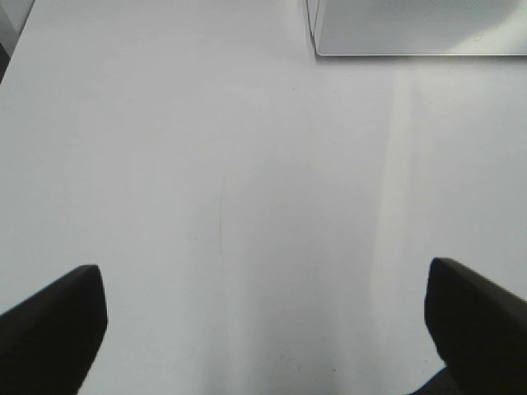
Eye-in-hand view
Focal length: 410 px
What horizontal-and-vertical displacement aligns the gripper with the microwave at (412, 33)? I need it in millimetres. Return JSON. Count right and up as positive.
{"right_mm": 168, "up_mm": 63}
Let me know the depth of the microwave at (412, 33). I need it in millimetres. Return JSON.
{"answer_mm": 441}
